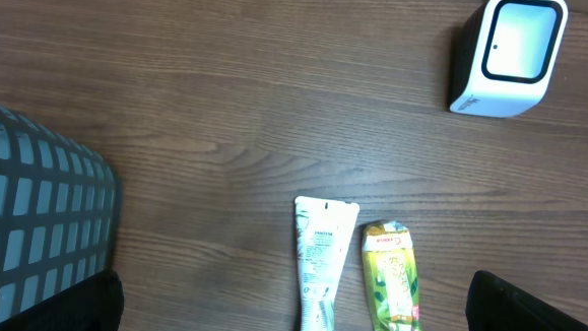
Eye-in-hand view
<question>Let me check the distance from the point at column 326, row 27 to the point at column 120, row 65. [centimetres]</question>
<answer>27.6</answer>
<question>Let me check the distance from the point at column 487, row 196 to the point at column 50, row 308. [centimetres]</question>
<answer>45.8</answer>
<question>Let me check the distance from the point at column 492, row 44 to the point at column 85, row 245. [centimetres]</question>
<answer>47.2</answer>
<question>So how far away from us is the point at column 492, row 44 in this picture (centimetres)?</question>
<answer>36.2</answer>
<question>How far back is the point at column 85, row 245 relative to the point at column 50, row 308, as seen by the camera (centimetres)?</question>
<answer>24.7</answer>
